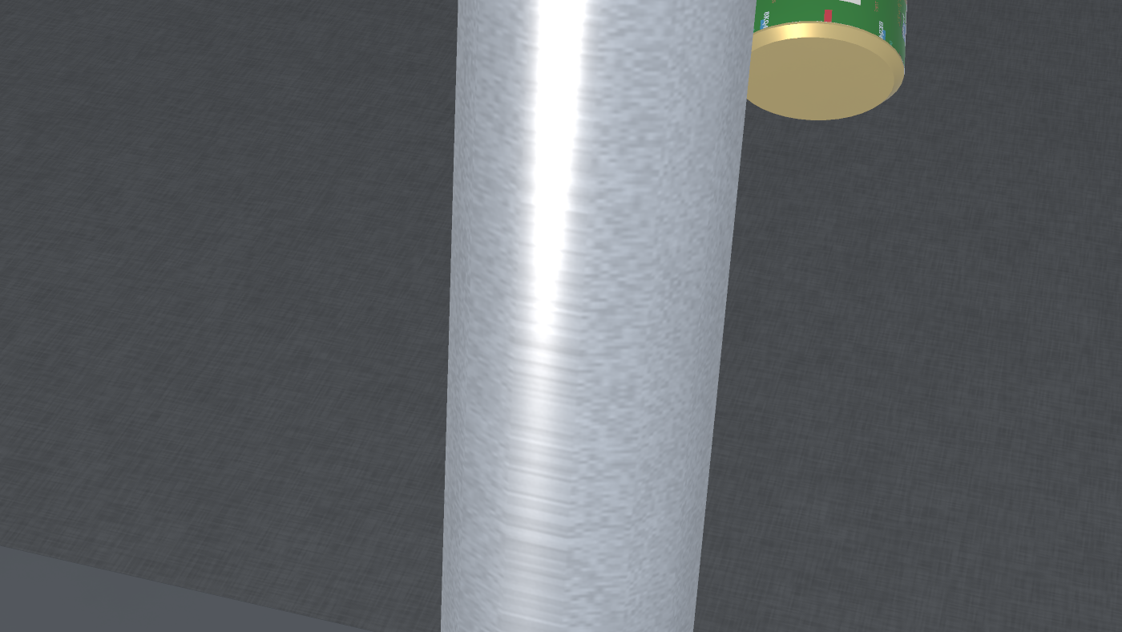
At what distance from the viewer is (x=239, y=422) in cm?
201.7

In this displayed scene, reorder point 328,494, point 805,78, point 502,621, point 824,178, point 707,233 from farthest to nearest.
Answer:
point 824,178
point 328,494
point 805,78
point 502,621
point 707,233

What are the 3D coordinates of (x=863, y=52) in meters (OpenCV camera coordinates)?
(0.123, -0.107, 0.772)

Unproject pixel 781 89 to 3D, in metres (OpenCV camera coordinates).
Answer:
(0.093, -0.096, 0.805)

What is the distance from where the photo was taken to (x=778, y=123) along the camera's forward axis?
2.496 m

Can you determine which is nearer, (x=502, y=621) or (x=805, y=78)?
(x=502, y=621)

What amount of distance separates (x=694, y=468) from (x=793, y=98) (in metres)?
0.495

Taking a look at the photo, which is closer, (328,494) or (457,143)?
(457,143)

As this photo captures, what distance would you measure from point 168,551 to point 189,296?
0.415m

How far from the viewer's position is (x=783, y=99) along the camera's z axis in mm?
812

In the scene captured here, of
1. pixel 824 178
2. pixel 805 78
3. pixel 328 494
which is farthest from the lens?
pixel 824 178

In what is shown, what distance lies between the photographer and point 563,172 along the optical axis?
30.0cm

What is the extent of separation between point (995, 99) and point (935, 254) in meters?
0.381

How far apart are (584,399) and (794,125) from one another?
7.260 ft

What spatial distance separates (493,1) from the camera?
0.968 feet

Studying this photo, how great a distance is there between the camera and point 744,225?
231.2cm

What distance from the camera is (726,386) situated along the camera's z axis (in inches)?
81.49

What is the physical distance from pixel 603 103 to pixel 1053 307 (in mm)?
1975

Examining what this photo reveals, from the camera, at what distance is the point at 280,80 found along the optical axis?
2573 millimetres

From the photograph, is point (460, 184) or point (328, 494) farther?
point (328, 494)

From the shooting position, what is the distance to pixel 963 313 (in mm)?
2176

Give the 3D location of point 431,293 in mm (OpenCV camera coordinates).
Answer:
(-149, -26, 2199)

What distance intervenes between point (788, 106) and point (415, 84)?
5.869 feet
